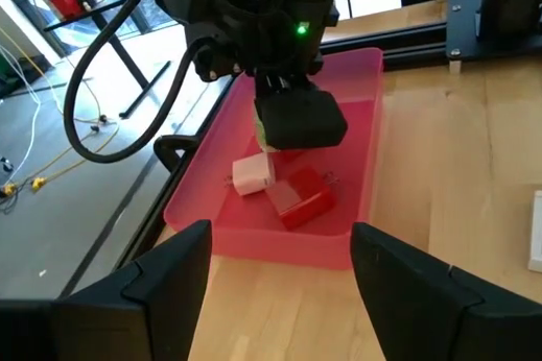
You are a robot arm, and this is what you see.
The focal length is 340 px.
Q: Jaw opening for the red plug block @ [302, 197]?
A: It measures about 0.054 m.
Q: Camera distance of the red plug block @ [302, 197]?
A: 0.328 m.
